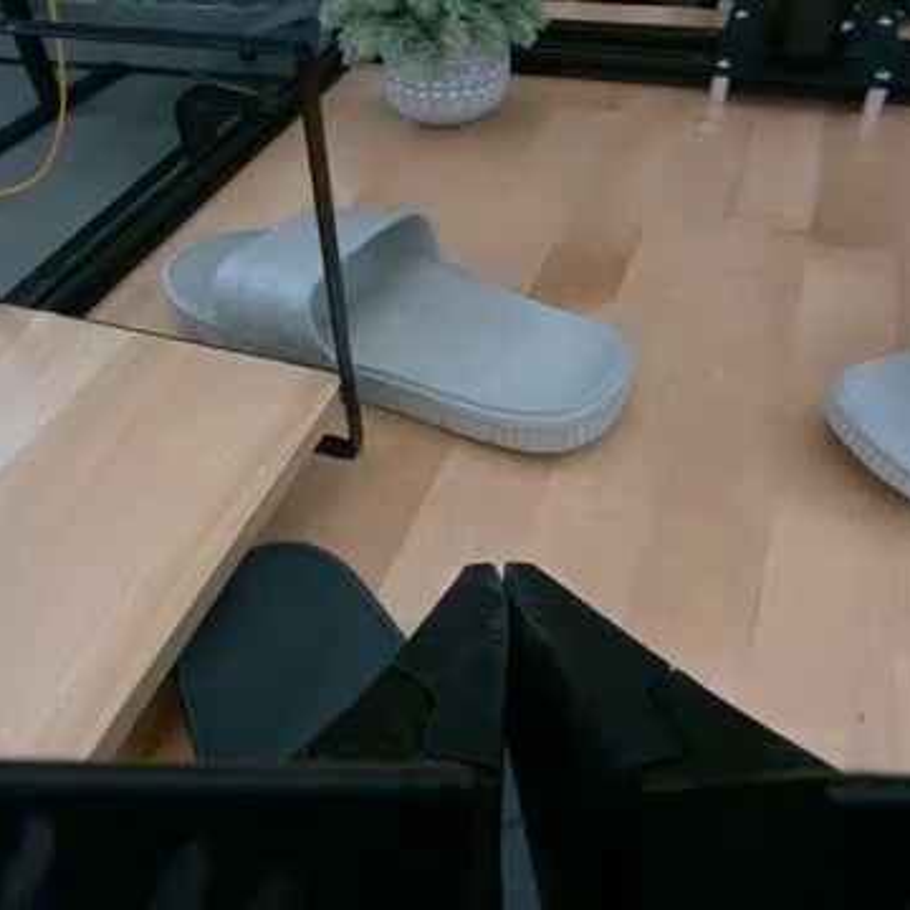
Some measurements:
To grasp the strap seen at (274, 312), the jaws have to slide left.
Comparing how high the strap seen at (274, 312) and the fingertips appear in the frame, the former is higher.
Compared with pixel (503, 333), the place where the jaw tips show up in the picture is lower.
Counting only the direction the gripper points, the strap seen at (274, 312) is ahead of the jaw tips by 29.1 centimeters.
